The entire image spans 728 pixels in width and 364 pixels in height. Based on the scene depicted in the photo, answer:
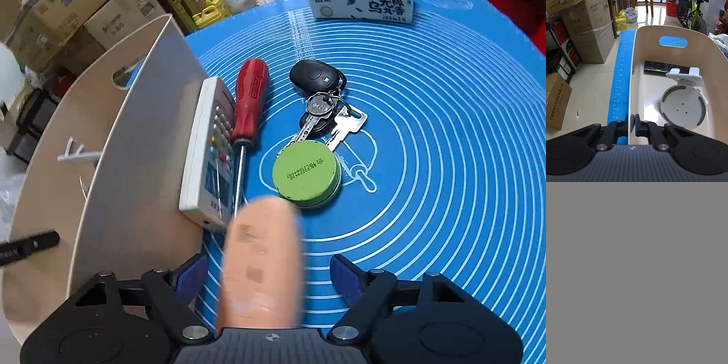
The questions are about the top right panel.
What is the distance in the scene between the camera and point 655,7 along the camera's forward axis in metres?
1.976

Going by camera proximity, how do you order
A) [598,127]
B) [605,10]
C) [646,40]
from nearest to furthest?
[598,127]
[646,40]
[605,10]

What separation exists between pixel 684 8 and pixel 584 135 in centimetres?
173.7

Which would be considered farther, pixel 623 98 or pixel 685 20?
pixel 685 20

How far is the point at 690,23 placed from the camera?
0.705 meters

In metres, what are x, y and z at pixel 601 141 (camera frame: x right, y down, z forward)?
(-0.024, 0.035, 0.063)

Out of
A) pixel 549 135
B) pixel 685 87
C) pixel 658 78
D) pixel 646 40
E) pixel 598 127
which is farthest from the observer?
pixel 549 135

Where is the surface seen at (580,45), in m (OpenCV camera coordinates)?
(-0.496, -0.407, 0.763)

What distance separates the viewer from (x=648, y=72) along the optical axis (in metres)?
0.285

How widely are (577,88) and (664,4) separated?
302.2cm

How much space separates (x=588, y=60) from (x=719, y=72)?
104.7 centimetres

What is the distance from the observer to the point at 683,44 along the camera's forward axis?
360 mm

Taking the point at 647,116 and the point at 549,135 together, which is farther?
the point at 549,135

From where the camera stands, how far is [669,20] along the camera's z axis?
151.2 centimetres

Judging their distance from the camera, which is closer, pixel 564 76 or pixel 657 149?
pixel 657 149

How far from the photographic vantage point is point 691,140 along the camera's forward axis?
61mm

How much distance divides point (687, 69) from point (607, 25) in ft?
2.972

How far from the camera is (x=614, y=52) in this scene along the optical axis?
1.042m

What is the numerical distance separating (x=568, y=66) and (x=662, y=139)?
3.382ft

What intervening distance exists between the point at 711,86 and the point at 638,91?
0.631 feet

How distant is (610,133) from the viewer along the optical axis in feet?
0.248

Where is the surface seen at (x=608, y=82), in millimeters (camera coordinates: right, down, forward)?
(-234, -75, 850)

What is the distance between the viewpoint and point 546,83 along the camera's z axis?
0.578 metres
